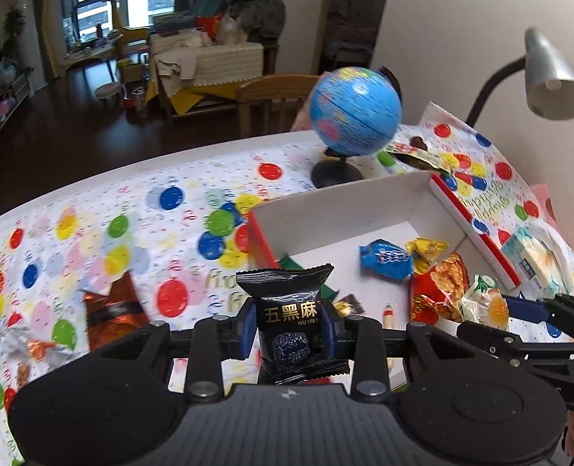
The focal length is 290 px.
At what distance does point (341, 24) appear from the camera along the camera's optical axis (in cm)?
304.5

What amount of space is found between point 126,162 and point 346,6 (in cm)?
449.2

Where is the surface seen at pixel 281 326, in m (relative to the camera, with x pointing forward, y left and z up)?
(0.132, 0.003, -0.045)

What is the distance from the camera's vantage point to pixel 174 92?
1.622 metres

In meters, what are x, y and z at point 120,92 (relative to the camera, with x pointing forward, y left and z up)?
(2.187, 1.620, 1.369)

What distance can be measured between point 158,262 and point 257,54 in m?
1.752

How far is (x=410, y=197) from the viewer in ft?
1.328

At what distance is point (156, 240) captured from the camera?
384mm

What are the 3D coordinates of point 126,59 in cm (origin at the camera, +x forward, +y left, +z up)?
(280.0, 209.5, 228.2)

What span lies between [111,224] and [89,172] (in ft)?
5.240

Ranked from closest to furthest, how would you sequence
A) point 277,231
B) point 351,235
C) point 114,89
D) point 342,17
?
point 277,231 → point 351,235 → point 114,89 → point 342,17

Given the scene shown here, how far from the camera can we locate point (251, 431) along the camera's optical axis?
0.154ft

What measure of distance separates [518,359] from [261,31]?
2077mm

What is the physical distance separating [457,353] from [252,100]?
0.830m

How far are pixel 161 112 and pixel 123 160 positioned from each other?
0.635 meters

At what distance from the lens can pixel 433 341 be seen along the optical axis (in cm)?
8.4

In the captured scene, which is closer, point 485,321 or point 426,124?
point 485,321

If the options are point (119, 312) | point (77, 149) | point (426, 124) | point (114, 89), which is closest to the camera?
point (119, 312)

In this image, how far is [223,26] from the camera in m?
1.618

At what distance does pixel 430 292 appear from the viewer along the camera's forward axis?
0.301m

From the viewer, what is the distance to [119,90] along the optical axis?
2.116 m

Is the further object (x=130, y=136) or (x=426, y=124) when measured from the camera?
(x=130, y=136)

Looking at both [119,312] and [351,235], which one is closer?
[119,312]
